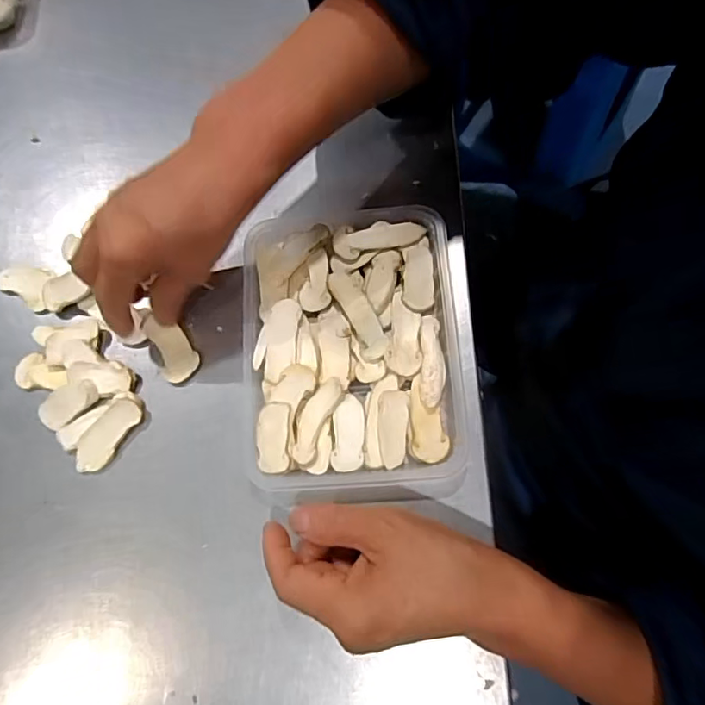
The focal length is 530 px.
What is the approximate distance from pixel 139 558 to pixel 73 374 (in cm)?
13.0

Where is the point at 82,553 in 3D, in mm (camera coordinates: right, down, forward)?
(-171, 128, 338)

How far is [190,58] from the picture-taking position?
460 millimetres

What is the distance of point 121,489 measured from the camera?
0.346 m

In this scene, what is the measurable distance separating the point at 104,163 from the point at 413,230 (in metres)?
0.258

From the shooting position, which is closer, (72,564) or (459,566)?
(459,566)

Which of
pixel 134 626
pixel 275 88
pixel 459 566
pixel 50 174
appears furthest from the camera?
pixel 50 174

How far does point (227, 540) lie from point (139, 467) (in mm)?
76

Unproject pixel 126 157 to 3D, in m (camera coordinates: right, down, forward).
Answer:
(-0.183, -0.158, 0.430)

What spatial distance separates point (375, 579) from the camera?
10.15 inches

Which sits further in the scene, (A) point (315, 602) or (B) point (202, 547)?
(B) point (202, 547)

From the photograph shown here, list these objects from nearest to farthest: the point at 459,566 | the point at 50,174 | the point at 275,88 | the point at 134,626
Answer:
the point at 459,566, the point at 275,88, the point at 134,626, the point at 50,174

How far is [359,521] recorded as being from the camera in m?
0.277

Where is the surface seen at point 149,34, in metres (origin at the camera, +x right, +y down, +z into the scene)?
(-0.178, -0.279, 0.466)

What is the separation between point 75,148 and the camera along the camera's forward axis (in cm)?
43.3

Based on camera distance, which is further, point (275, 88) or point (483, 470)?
point (483, 470)

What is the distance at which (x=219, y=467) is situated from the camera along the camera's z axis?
348 mm

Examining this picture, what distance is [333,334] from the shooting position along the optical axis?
1.136 ft

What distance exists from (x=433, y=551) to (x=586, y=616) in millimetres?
85

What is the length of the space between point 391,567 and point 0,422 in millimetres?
293

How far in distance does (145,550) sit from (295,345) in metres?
0.159

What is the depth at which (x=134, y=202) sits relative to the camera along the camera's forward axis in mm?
291

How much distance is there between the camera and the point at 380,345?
13.40 inches
